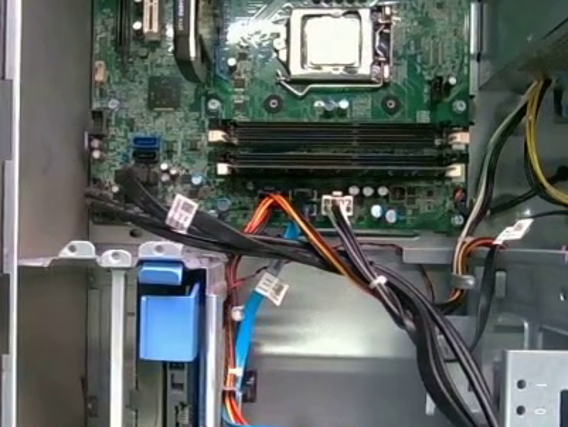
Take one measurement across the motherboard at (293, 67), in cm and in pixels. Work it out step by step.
Physical size ≈ 24.4 cm
Edges: (93, 65), (469, 69)
Size in the image = sqrt((469 - 93)^2 + (69 - 65)^2) = 376 px
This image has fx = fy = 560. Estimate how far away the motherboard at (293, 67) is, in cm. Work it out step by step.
Depth = focal length * physical size / size in the image = 560 * 24.4 / 376 = 36.3 cm
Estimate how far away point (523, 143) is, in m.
0.36
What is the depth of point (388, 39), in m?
0.36
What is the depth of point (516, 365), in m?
0.21
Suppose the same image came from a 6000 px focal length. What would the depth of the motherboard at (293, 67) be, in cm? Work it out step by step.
Depth = focal length * physical size / size in the image = 6000 * 24.4 / 376 = 389.4 cm
